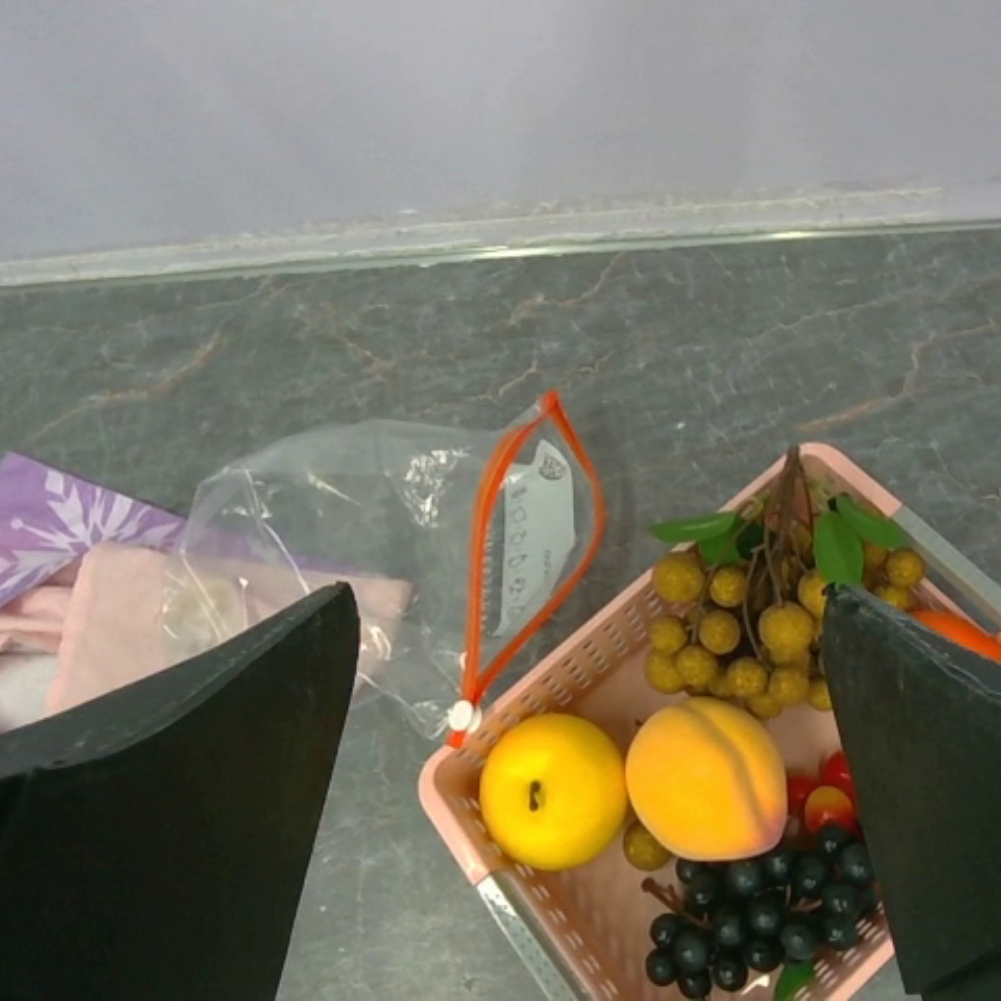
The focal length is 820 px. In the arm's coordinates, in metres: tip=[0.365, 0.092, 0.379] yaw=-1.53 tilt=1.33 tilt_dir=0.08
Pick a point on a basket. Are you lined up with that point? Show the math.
Basket: at (576, 922)
Going straight down, the gripper lands at: (688, 777)
Offset right in the image ≈ -0.070 m
Offset up in the image ≈ -0.067 m
Image right, in the arm's axes = (cos(yaw), sin(yaw)) = (cos(-1.53), sin(-1.53)) = (0.041, -0.999)
Image up, in the arm's axes = (-sin(yaw), cos(yaw)) = (0.999, 0.041)
Move = offset right × image right + offset up × image up = -0.070 × (0.041, -0.999) + (-0.067) × (0.999, 0.041) = (-0.070, 0.067) m
New position = tip + move = (0.365, 0.092) + (-0.070, 0.067) = (0.295, 0.159) m
Length of the move = √((-0.070)² + 0.067²) = 0.097 m
Lined up (within 0.02 m)? 0.097 ≥ 0.02, so no
